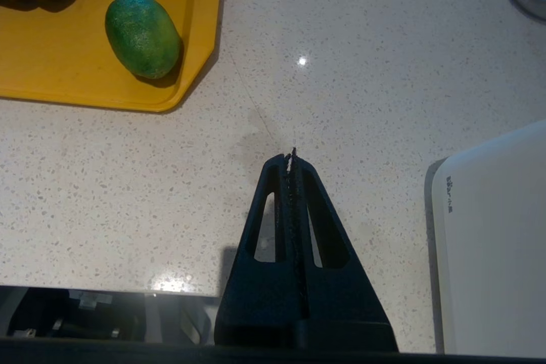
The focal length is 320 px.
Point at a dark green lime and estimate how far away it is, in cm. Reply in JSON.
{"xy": [143, 36], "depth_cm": 27.5}
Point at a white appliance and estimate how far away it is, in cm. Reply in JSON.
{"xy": [507, 237], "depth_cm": 22.8}
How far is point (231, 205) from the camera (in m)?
0.308
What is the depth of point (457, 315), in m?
0.268
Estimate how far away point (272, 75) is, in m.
0.345
